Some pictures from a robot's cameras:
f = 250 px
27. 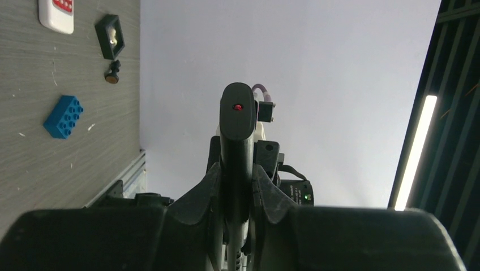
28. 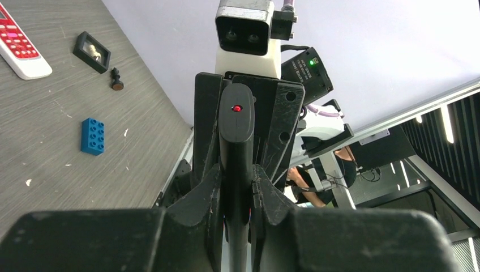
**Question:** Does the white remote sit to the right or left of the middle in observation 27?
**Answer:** left

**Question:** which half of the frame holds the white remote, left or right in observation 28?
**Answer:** left

